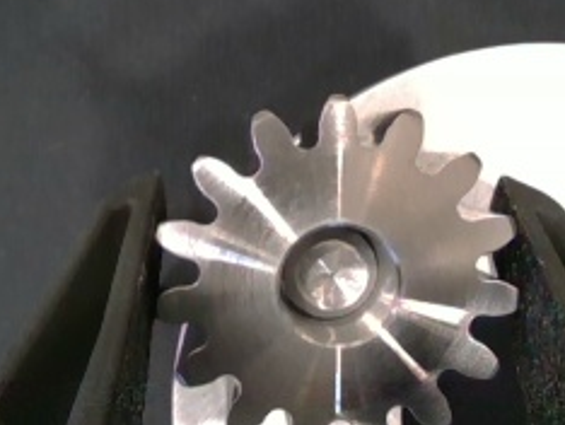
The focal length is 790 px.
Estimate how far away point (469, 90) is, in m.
0.151
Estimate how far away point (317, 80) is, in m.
0.155
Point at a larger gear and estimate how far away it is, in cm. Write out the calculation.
Position in the image: (339, 295)
Edge pixels: (331, 100), (341, 418)
Apparent size = √((341 - 331)² + (418 - 100)²) = 318 px
Physical size ≈ 4.3 cm
Depth = focal length × physical size / apparent size = 790 × 4.3 / 318 = 10.7 cm
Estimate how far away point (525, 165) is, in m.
0.151
